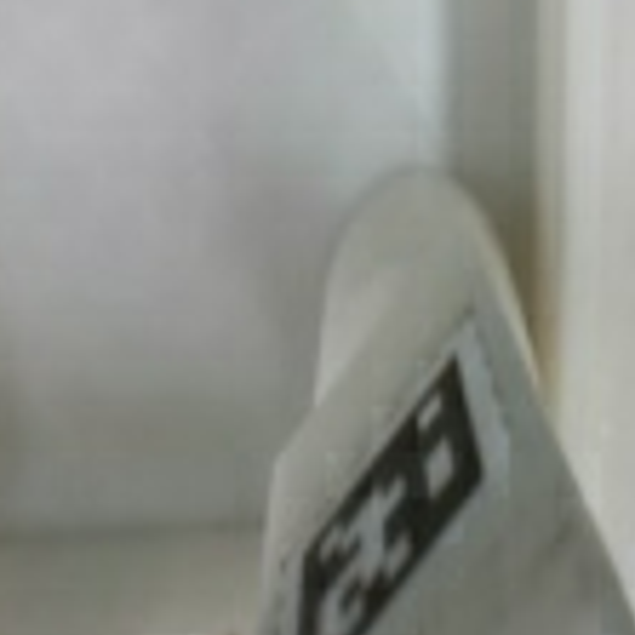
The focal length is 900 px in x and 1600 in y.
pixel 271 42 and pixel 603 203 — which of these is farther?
pixel 271 42

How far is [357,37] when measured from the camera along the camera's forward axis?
145 mm

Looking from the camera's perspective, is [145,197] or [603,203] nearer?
[603,203]

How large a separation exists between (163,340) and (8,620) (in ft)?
0.117

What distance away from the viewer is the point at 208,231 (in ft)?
0.503

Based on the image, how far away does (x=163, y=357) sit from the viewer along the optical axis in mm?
158

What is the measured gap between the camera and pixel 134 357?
6.24 inches

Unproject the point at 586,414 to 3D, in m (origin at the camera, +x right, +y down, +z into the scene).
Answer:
(0.039, 0.008, 0.128)

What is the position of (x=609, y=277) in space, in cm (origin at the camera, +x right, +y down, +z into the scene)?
(4.1, -0.3, 12.4)

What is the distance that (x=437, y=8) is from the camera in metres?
0.143

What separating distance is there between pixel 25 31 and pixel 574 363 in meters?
0.090

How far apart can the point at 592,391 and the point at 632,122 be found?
23 millimetres

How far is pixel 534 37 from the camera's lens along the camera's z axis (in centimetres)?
14.3

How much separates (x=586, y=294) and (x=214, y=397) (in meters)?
0.066

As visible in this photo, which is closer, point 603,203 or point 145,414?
point 603,203

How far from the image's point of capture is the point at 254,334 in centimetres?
15.6

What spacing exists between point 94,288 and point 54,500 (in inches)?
0.92

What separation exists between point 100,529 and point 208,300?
31mm

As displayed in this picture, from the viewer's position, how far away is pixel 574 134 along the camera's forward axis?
0.119m

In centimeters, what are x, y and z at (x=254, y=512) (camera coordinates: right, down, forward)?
(-1.1, 1.9, 16.2)

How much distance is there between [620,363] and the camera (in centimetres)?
12.7
